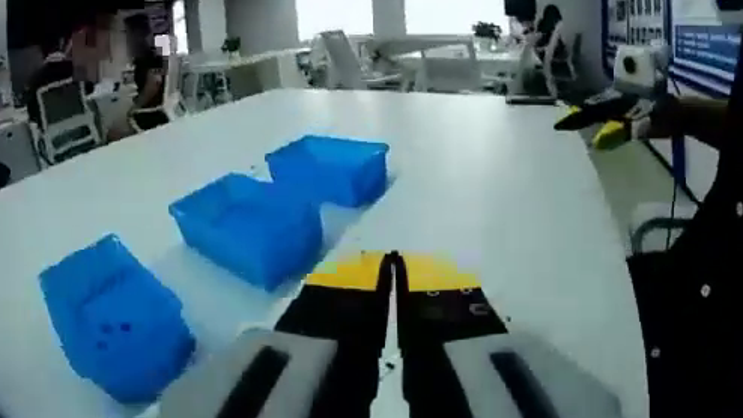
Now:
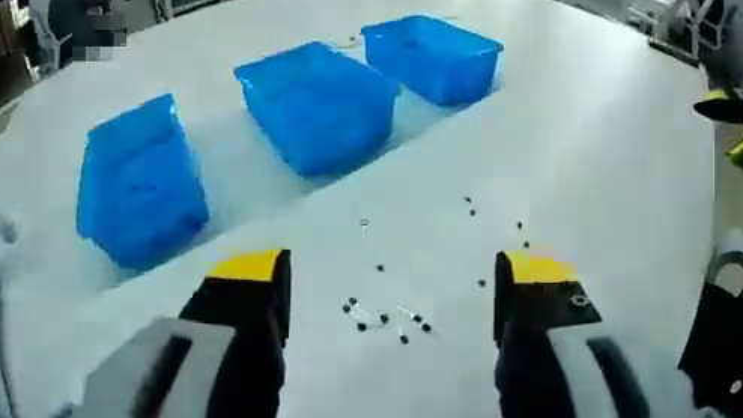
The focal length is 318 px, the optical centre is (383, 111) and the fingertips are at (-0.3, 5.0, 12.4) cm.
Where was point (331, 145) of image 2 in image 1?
[286, 255]
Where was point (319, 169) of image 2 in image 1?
[280, 280]
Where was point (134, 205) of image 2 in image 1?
[122, 341]
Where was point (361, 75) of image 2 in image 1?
[285, 195]
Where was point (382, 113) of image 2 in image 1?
[316, 220]
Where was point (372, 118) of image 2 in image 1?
[309, 226]
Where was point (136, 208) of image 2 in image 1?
[124, 344]
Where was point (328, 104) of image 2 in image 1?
[266, 223]
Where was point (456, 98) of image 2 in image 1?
[362, 198]
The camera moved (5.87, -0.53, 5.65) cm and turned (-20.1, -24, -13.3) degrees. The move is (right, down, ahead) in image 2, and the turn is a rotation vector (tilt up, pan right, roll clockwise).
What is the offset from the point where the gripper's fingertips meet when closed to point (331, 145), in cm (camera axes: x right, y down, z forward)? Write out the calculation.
Match in image 1: (286, 255)
Lens distortion: too large to triangulate
Depth ≈ 27.1 cm
Right of the camera = (x − centre x) × depth / focal length = (331 − 383) × 27.1 / 318 = -4.4 cm
Down from the camera = (y − centre y) × depth / focal length = (145 − 111) × 27.1 / 318 = 2.9 cm
From the fingertips = (right, down, depth) − fingertips = (-4.4, 2.9, 27.1) − (-0.3, 5.0, 12.4) = (-4.1, -2.1, 14.7) cm
Between the fingers? no
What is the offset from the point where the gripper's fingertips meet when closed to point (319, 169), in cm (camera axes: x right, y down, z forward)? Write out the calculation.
Match in image 1: (280, 280)
Lens distortion: too large to triangulate
Depth ≈ 27.4 cm
Right of the camera ≈ -5.7 cm
Down from the camera ≈ 5.1 cm
From the fingertips = (right, down, depth) − fingertips = (-5.7, 5.1, 27.4) − (-0.3, 5.0, 12.4) = (-5.4, 0.1, 15.0) cm
Between the fingers? no
